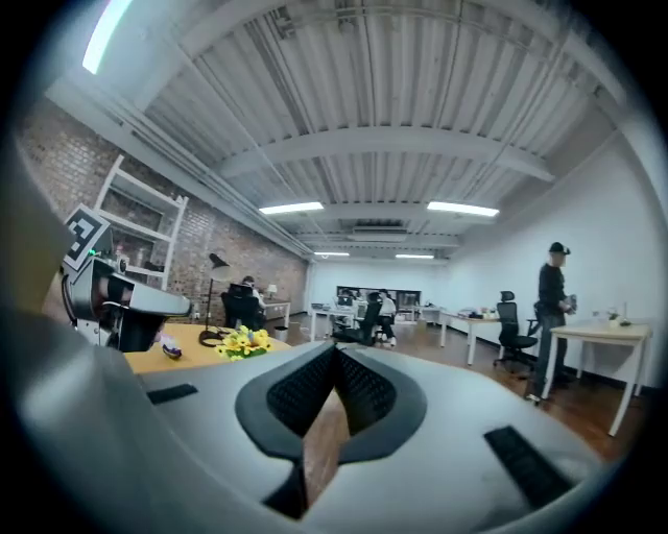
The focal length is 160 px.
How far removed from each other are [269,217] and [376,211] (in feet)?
8.58

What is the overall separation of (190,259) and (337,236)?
4060mm

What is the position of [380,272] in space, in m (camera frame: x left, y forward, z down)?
(-1.808, 5.630, 0.233)

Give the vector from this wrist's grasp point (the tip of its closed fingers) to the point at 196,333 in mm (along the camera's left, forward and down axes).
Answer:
(745, 592, 324)

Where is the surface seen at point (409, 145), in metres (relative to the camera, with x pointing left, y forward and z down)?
(-0.911, 1.463, -1.396)

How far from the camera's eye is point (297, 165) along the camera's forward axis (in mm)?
2382

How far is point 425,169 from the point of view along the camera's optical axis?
209.5 centimetres

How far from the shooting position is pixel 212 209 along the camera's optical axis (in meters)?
2.63

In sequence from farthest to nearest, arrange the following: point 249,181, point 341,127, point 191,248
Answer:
point 249,181 → point 191,248 → point 341,127

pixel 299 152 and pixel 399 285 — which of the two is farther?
pixel 399 285

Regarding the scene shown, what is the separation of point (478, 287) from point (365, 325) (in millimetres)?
3613

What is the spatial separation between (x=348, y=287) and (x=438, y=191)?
4.21m

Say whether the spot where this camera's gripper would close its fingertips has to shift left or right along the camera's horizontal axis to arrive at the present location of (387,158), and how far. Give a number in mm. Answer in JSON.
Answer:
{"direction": "right", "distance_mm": 860}

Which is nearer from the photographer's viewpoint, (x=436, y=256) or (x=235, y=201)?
(x=235, y=201)

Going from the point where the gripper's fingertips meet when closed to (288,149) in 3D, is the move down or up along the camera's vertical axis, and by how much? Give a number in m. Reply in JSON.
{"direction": "up", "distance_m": 1.634}

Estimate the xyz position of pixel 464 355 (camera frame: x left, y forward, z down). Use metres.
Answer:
(-2.621, 2.314, 1.736)

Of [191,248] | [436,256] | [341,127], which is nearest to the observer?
[341,127]

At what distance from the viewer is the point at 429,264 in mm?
5197

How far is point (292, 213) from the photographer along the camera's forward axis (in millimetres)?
4051

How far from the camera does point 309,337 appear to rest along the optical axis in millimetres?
3663

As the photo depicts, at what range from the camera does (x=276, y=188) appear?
300.5 cm

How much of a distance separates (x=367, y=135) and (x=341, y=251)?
4.36m

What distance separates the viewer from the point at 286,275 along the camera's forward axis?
18.661ft

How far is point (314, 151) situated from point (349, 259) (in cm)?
443.6

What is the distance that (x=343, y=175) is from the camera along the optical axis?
2572 mm

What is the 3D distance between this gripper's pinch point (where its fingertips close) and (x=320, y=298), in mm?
6068
